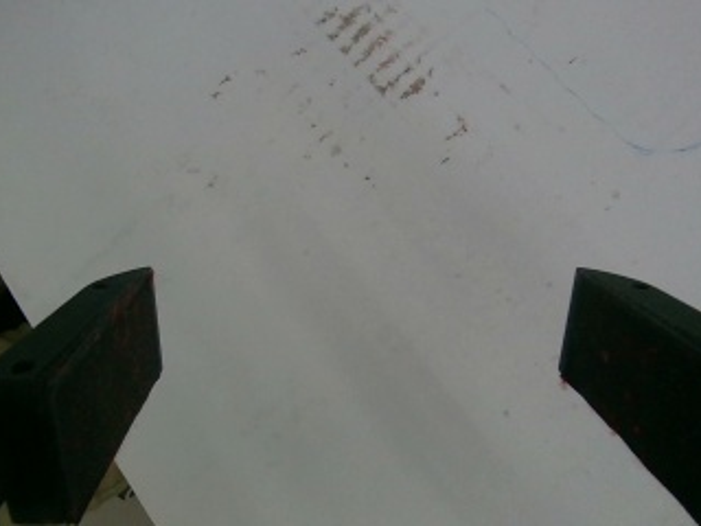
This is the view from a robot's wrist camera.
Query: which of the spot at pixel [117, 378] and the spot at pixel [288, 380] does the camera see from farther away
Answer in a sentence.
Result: Ranking the spot at pixel [117, 378] and the spot at pixel [288, 380] by depth, the farther comes out as the spot at pixel [288, 380].
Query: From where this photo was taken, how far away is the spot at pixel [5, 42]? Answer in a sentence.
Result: In camera coordinates, the spot at pixel [5, 42] has a depth of 9.2 inches.
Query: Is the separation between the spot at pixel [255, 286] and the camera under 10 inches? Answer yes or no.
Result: Yes
